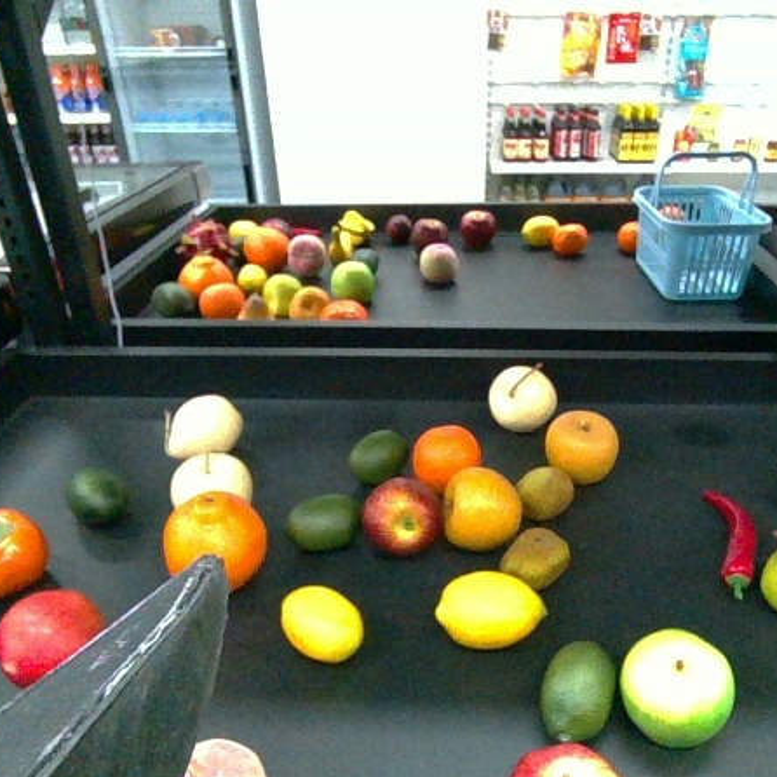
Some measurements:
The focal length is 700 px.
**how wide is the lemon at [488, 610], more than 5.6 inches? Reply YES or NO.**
NO

